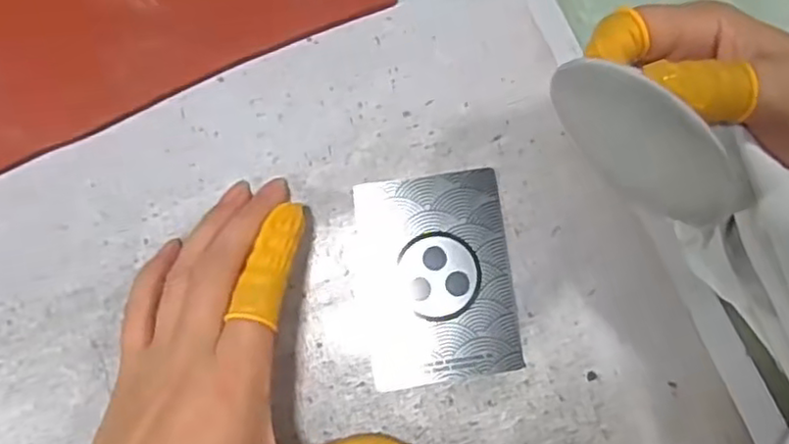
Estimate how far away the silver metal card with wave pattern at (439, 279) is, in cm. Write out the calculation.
Edge pixels: (423, 176), (451, 381)
True span ≈ 8.9 cm
Span in pixels = sqrt((451 - 423)^2 + (381 - 176)^2) = 207 px
Focal length ≈ 680 px
Distance from the camera = focal length * true span / span in pixels = 680 * 8.9 / 207 = 29.2 cm
